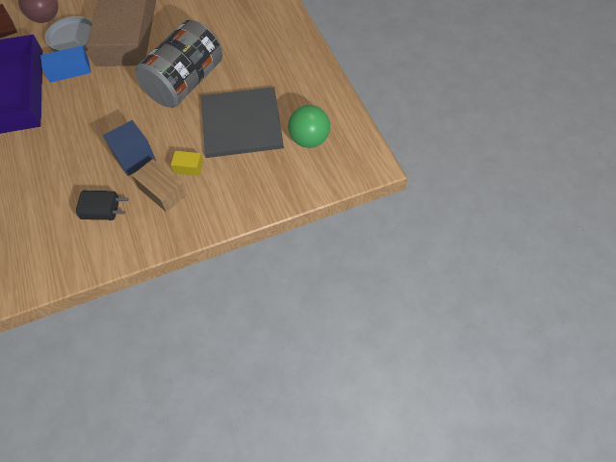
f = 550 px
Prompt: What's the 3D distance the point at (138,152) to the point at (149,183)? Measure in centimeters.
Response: ~5.1 cm.

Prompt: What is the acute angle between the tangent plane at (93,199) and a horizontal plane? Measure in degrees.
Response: ~0 degrees.

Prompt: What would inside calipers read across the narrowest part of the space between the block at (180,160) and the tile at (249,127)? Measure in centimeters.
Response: ~0.7 cm.

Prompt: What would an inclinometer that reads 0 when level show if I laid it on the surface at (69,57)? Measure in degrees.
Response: ~0 degrees.

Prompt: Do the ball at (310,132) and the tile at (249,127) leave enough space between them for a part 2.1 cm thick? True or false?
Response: False.

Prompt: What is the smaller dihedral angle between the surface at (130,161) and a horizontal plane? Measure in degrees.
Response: ~90 degrees.

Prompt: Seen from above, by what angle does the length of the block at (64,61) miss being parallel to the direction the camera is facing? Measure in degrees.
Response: ~73 degrees.

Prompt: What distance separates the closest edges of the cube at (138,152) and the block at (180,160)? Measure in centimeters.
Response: ~2.9 cm.

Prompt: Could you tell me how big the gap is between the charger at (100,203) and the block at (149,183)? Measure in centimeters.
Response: ~2.1 cm.

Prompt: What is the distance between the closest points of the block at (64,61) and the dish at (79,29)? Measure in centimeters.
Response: ~1.2 cm.

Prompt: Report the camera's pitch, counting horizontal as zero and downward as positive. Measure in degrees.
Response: ~60 degrees.

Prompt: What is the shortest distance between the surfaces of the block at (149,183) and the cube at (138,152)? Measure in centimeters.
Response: ~1.8 cm.

